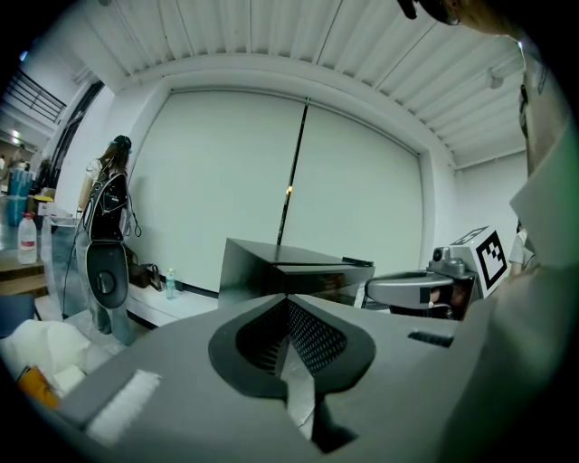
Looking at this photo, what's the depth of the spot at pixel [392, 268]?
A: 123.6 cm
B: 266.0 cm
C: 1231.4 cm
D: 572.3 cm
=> A
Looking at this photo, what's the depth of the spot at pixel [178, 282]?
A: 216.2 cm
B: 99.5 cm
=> B
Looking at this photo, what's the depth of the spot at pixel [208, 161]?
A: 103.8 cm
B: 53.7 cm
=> A
